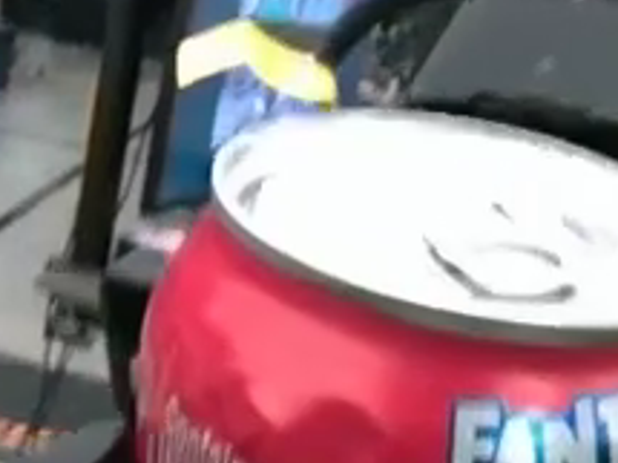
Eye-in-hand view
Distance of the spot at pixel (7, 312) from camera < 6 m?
yes

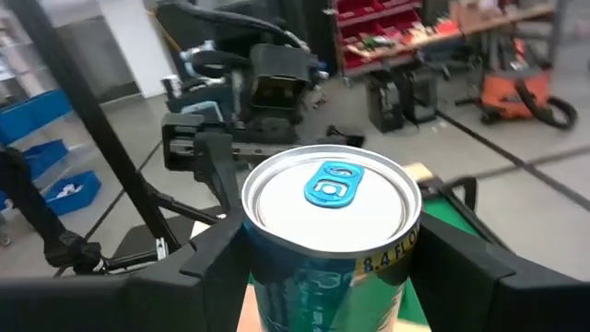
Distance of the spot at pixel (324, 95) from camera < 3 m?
no

